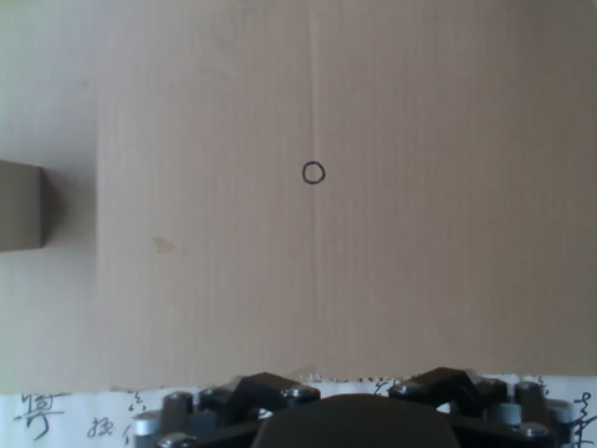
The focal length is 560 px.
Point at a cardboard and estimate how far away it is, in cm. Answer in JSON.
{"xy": [408, 266], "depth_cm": 41.6}
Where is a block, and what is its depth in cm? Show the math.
Position in the image: (3, 228)
Edges: (2, 161), (2, 252)
Apparent size = 252 − 161 = 91 px
Real size ≈ 5.9 cm
Distance from the camera = focal length × real size ÷ apparent size = 560 × 5.9 ÷ 91 = 36.3 cm
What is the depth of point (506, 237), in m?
0.417
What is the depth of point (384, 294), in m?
0.415
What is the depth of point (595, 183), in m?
0.419
